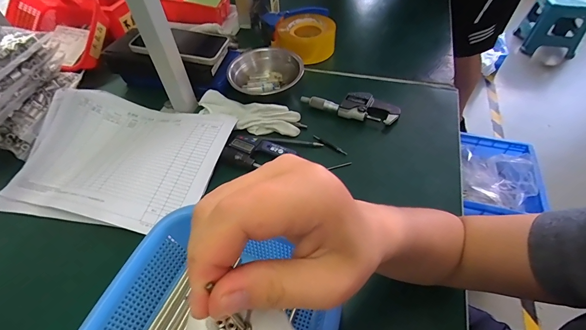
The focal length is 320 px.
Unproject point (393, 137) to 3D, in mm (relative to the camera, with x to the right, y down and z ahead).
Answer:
(154, -42, 484)

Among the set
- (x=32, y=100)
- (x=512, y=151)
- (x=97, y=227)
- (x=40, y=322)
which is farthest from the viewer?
(x=512, y=151)

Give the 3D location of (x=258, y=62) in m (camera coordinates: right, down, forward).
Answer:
(-0.060, -0.180, 0.551)

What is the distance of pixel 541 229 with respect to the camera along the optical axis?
24.4cm

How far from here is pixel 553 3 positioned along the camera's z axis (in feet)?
4.646

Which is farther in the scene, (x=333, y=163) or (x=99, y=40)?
(x=99, y=40)

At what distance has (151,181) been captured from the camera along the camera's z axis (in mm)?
441

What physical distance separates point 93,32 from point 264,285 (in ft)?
2.136

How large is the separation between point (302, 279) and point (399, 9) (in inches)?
29.33

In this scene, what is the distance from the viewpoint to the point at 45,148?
1.610 ft

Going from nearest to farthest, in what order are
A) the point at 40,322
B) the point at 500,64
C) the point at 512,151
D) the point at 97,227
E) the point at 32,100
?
the point at 97,227, the point at 32,100, the point at 40,322, the point at 512,151, the point at 500,64

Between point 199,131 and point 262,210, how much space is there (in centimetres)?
39.5

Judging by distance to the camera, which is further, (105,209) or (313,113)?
(313,113)

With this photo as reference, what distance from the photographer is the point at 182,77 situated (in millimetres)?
495

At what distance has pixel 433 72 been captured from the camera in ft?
1.894

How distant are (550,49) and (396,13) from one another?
127.6 centimetres

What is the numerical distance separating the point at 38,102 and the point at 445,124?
63.7 cm

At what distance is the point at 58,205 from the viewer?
1.393 ft

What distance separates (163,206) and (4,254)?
369 mm

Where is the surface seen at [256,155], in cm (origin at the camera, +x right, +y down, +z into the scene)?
(-5.4, -1.3, 46.1)

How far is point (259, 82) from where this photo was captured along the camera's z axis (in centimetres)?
54.3

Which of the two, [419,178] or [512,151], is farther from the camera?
[512,151]

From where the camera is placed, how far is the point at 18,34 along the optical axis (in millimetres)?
453
